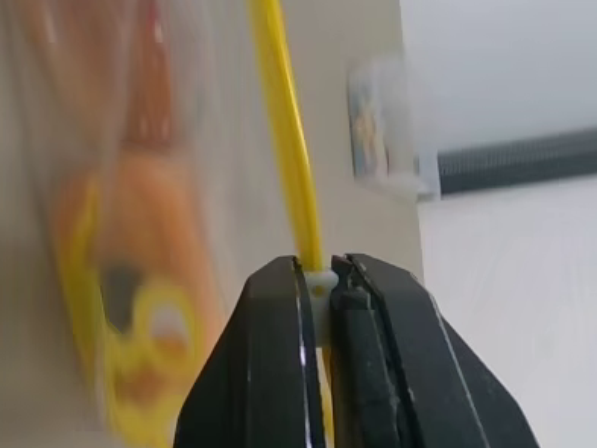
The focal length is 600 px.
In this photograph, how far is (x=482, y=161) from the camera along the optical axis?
83.0 centimetres

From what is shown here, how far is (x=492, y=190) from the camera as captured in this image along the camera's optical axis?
826 millimetres

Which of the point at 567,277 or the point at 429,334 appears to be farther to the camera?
the point at 567,277

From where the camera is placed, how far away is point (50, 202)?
158 mm

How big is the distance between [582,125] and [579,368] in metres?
0.31

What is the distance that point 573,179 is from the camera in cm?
79.7

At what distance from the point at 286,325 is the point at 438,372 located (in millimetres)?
18

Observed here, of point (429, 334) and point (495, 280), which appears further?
point (495, 280)

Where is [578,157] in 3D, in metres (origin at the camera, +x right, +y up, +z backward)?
(0.368, 0.089, -0.809)

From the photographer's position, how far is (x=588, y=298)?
762mm

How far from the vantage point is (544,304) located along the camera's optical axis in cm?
77.2

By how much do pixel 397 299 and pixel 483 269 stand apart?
76.5 centimetres

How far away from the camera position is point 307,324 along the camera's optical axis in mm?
74

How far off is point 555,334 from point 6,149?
749 mm

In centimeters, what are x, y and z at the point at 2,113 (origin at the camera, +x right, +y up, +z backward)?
(-7.7, 2.9, -15.0)

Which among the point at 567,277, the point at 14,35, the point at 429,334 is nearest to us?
the point at 429,334

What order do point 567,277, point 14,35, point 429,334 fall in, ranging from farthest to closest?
point 567,277, point 14,35, point 429,334

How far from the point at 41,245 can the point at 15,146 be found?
0.03 meters

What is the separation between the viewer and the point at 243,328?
0.236 feet

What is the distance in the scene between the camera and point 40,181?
15.7 centimetres

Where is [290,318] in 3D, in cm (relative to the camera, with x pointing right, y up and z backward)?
(-0.1, -1.2, -7.4)

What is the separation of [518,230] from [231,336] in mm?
787
